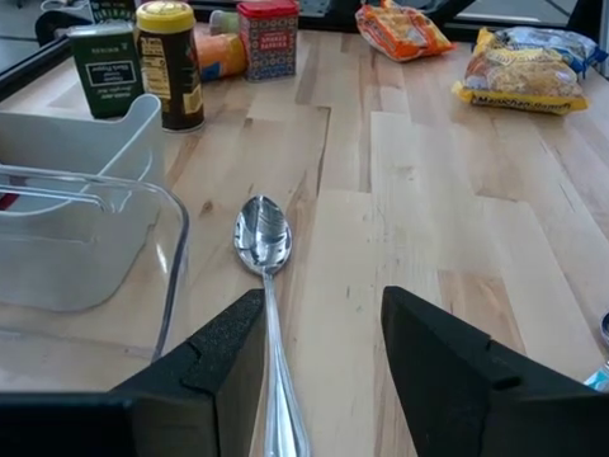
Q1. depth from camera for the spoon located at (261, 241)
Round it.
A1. 27 cm

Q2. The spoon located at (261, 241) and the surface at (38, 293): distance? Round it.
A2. 14 cm

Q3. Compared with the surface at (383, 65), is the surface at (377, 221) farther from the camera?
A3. no

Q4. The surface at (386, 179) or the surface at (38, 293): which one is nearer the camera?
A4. the surface at (38, 293)

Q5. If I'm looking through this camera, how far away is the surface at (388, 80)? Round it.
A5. 52 cm

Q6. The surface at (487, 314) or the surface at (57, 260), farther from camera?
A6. the surface at (487, 314)

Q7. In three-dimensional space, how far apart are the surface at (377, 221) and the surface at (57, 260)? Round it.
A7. 22 cm

